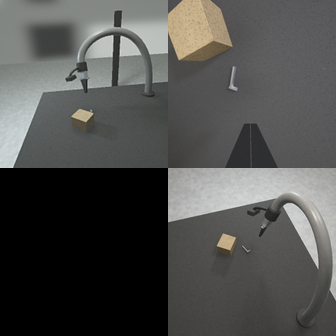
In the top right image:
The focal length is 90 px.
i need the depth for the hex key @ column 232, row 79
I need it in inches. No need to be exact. About 8 inches.
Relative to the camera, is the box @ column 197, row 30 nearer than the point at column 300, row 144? Yes.
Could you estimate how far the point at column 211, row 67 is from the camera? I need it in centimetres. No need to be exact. About 23 centimetres.
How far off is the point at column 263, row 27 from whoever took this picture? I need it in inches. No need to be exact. About 7 inches.
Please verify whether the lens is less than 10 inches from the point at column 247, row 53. Yes.
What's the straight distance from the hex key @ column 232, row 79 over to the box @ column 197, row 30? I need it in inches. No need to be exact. About 4 inches.
